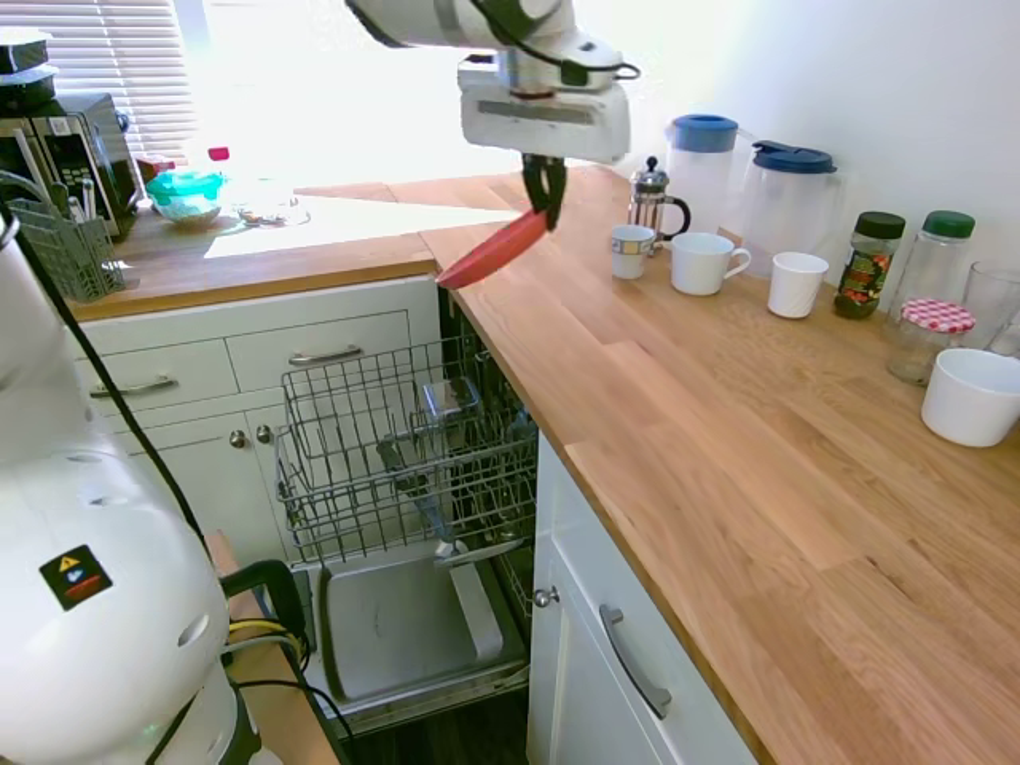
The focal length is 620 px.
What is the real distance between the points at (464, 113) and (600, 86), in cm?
17.9
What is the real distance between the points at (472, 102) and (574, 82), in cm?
13.9
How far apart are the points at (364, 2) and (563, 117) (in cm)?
21.6
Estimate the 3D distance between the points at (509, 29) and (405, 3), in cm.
9.3
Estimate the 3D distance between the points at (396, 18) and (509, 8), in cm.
10.9
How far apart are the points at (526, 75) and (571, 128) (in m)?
0.07
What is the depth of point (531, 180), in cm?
71.0
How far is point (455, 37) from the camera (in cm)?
52.7
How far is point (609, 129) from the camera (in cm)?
61.0
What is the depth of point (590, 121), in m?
0.62
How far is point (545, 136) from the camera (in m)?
0.66
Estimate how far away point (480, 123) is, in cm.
69.1
